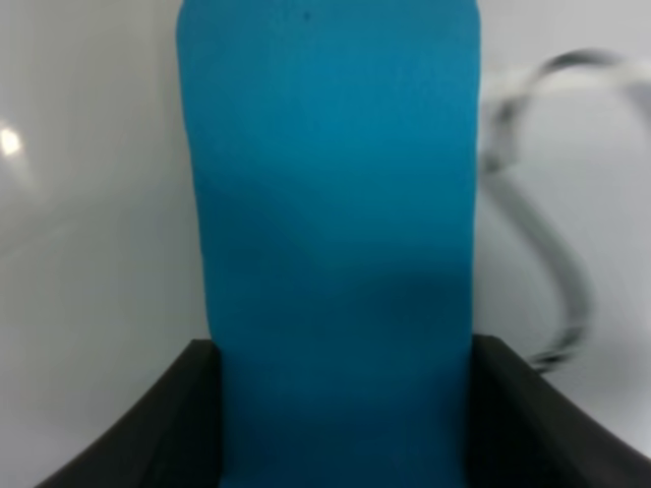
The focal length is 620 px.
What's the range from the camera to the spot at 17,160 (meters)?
0.136 meters.
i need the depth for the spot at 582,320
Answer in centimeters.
12.6 centimeters.
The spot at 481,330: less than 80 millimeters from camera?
No.
